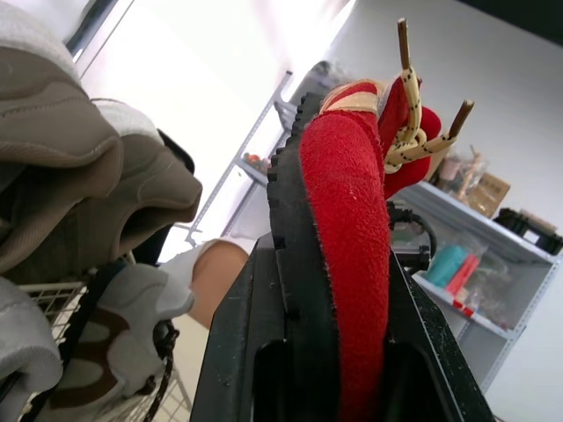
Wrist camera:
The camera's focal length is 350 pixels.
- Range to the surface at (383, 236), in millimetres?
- 64 mm from the camera.
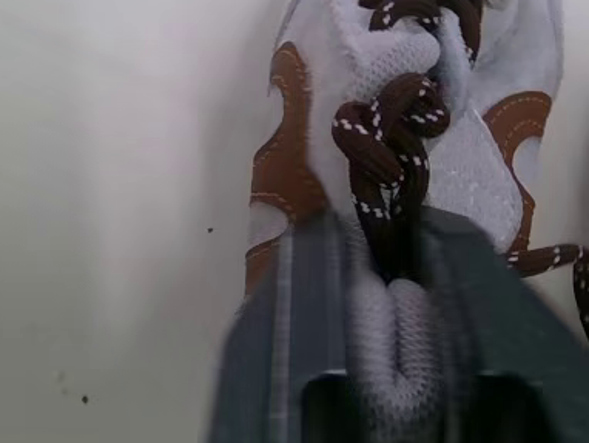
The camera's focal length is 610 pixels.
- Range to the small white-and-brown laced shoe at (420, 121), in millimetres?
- 88 mm from the camera.
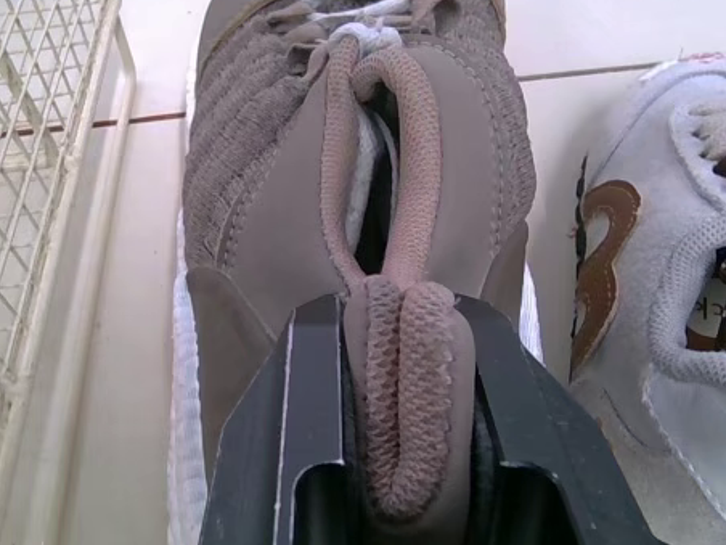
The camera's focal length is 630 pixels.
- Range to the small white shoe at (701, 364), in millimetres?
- 118 mm from the camera.
